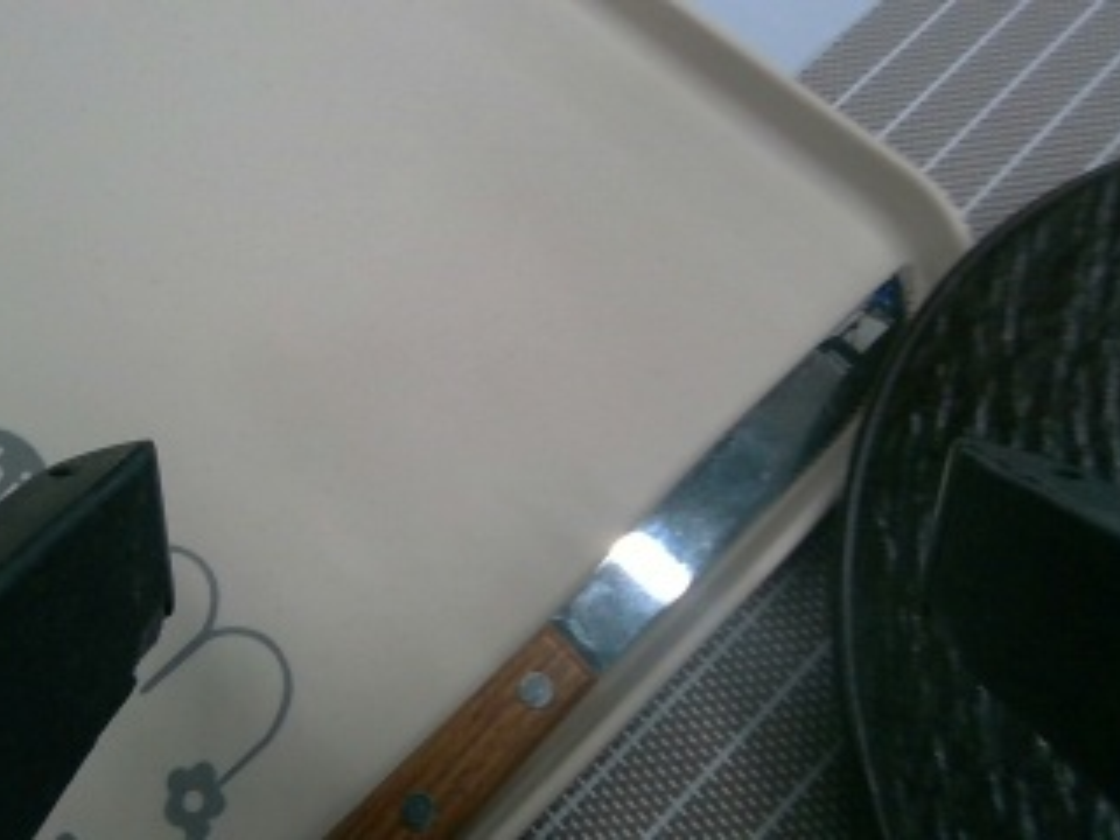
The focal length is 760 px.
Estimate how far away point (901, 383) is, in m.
0.133
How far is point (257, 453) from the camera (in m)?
0.157
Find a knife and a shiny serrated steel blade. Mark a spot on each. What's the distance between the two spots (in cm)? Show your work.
Knife: pixel (449, 778), depth ≈ 12.7 cm
Shiny serrated steel blade: pixel (677, 547), depth ≈ 14.6 cm
Gap across the image ≈ 5.6 cm
Depth gap = 14.6 - 12.7 = 1.9 cm
Straight-line distance = sqrt(gap across the image^2 + depth gap^2) = sqrt(5.6^2 + 1.9^2) = 5.9 cm
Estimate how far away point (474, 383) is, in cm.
16.0
